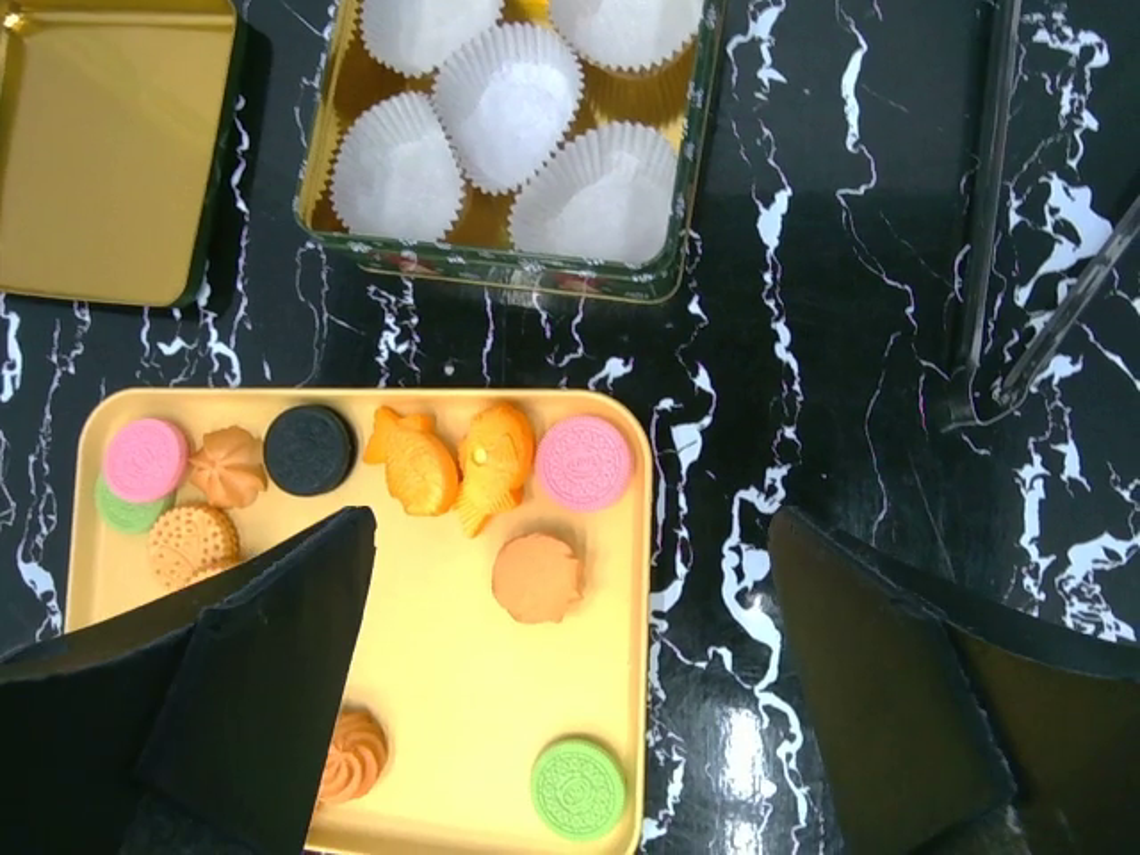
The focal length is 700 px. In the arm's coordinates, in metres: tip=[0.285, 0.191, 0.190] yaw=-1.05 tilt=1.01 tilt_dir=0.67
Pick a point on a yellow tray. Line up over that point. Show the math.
Yellow tray: pixel (472, 690)
Spot straight below the gripper: (662, 521)
Gap right in the image ≈ -0.091 m
Gap up in the image ≈ -0.079 m
Image right, in the arm's axes = (cos(yaw), sin(yaw)) = (cos(-1.05), sin(-1.05)) = (0.498, -0.867)
Image up, in the arm's axes = (-sin(yaw), cos(yaw)) = (0.867, 0.498)
Move = gap right × image right + gap up × image up = -0.091 × (0.498, -0.867) + (-0.079) × (0.867, 0.498) = (-0.114, 0.040) m
Target = tip + move = (0.285, 0.191) + (-0.114, 0.040) = (0.171, 0.231) m
Distance to move = √((-0.114)² + 0.040²) = 0.121 m
Lined up already (within 0.02 m)? 0.121 ≥ 0.02, so no
